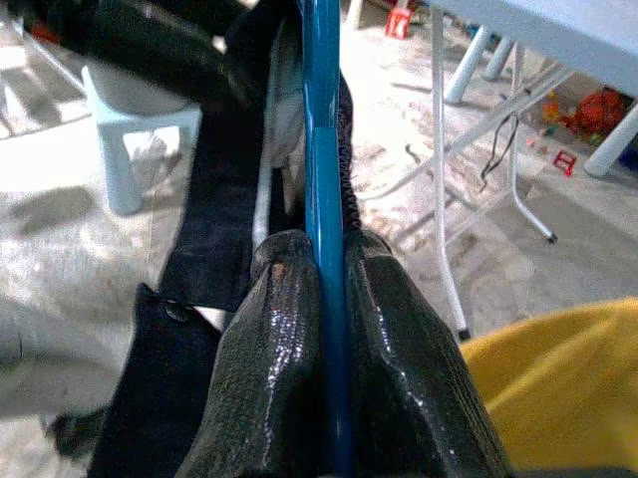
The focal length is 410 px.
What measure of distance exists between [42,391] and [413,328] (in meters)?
0.40

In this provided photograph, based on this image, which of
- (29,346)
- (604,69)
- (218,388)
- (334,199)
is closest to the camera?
(218,388)

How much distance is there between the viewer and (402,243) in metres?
1.18

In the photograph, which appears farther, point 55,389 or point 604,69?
point 604,69

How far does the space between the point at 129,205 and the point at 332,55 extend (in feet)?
3.66

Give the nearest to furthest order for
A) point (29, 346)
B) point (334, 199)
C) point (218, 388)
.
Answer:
point (218, 388)
point (334, 199)
point (29, 346)

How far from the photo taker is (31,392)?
33.4cm

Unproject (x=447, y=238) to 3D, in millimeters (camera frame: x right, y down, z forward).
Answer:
(387, 14, 1216)

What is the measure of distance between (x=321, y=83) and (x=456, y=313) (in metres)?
0.98

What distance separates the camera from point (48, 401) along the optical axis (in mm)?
360

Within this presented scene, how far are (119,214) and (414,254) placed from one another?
0.82m

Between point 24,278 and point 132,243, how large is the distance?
0.807ft

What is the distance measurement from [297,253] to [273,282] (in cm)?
1.0

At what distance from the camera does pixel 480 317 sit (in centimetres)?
104.3

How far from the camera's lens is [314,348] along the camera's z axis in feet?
0.20

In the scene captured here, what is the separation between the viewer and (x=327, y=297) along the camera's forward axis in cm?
7.9

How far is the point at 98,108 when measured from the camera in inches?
37.46

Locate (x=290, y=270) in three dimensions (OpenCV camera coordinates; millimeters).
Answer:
(-5, 7, 74)

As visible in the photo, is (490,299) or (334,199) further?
(490,299)

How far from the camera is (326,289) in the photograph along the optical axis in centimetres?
8.0

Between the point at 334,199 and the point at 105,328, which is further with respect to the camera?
the point at 105,328

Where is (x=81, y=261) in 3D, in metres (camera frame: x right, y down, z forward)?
(-0.590, 0.069, 1.007)

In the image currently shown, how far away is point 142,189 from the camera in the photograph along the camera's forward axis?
1.18 m
